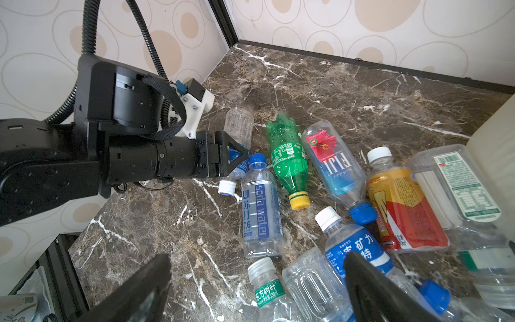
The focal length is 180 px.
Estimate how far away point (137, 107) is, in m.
0.178
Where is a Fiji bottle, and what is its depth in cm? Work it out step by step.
Position in the image: (334, 164)
Edge pixels: (313, 124), (368, 221)
Apparent span = sqrt((368 - 313)**2 + (221 - 124)**2) = 112 px
Actual span ~ 15.9 cm
Depth = focal length * actual span / apparent span = 180 * 15.9 / 112 = 25.6 cm
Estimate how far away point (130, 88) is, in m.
0.170
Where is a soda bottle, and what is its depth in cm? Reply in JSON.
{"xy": [260, 212], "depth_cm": 27.1}
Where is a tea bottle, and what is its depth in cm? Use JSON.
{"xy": [269, 295], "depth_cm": 23.5}
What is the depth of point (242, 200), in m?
0.291
